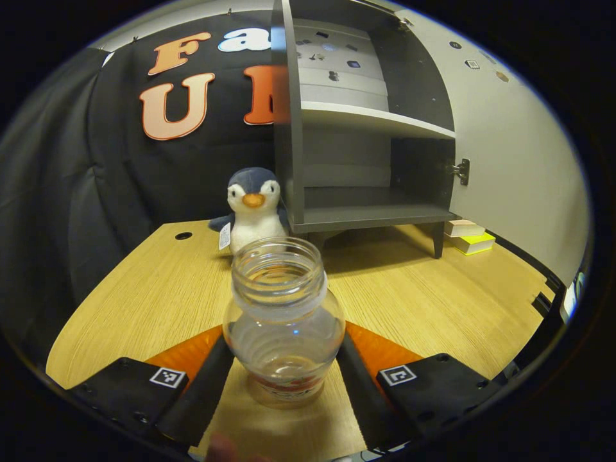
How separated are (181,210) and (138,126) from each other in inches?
17.85

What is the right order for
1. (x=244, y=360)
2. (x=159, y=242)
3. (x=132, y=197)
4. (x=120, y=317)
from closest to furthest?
1. (x=244, y=360)
2. (x=120, y=317)
3. (x=159, y=242)
4. (x=132, y=197)

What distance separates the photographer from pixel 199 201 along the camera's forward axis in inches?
26.50

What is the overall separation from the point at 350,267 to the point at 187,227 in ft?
1.800

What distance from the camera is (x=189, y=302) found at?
29.4cm

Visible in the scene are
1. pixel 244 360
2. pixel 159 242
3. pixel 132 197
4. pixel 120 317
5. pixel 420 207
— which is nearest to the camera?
pixel 244 360

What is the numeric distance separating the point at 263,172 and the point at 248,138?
1.258 feet

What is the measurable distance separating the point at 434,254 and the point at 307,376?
447 millimetres

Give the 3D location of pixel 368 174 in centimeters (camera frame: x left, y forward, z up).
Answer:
(-18.0, 55.9, 18.3)

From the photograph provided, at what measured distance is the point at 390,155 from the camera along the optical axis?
1.824 feet

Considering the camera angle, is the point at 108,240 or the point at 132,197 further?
the point at 132,197

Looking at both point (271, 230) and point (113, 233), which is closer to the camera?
point (271, 230)

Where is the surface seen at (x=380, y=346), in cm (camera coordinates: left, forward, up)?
(-4.8, 10.3, -8.0)

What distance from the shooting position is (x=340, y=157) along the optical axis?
20.47 inches

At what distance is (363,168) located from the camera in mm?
549

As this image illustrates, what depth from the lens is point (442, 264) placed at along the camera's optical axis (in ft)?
1.317

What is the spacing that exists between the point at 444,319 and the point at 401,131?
1.409ft

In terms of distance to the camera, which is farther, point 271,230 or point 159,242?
point 159,242

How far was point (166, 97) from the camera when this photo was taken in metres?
0.467

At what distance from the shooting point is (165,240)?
0.508 m

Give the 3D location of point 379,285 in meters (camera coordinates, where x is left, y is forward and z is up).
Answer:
(-0.136, 0.357, -0.113)

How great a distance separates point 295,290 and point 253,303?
0.068ft

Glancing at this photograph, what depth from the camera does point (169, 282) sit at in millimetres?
336
